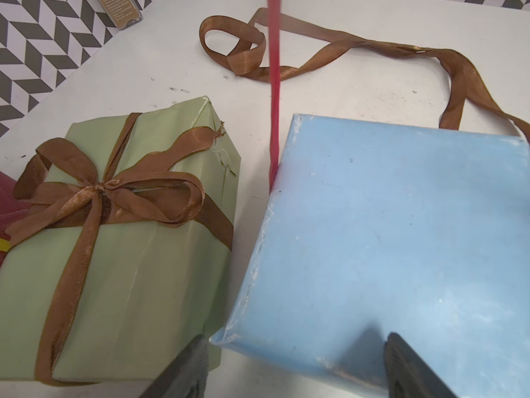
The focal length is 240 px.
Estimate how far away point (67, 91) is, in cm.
35.3
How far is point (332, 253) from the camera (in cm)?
11.4
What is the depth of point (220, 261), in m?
0.176
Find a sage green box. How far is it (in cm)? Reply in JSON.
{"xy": [126, 252], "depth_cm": 14.3}
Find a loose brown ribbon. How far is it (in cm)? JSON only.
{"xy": [244, 59], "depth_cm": 29.6}
